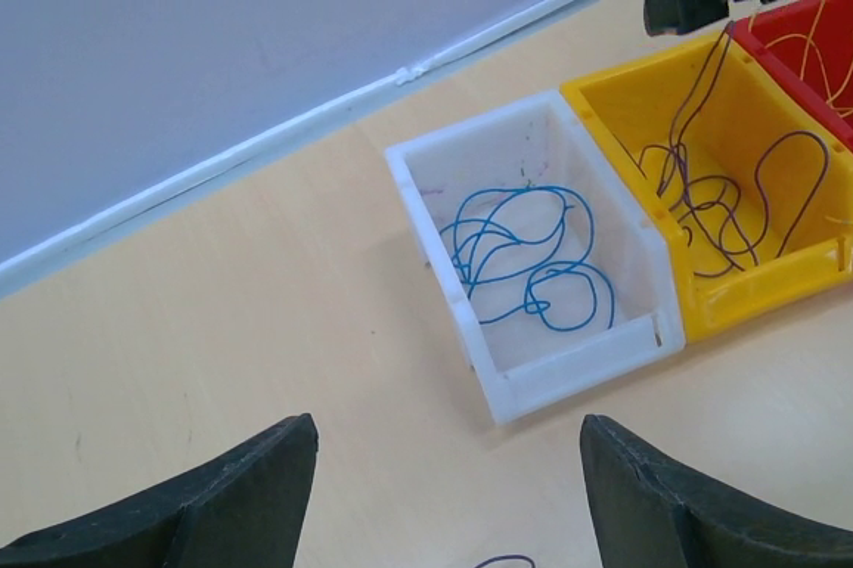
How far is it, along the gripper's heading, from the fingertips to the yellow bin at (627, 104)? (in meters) Around 0.301 meters
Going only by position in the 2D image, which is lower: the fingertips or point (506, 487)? Point (506, 487)
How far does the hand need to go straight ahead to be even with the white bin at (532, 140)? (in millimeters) Around 277 millimeters
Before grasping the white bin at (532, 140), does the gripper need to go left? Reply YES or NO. NO
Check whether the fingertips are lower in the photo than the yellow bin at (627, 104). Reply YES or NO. YES
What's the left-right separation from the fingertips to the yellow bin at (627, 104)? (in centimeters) 11.5 centimeters to the right
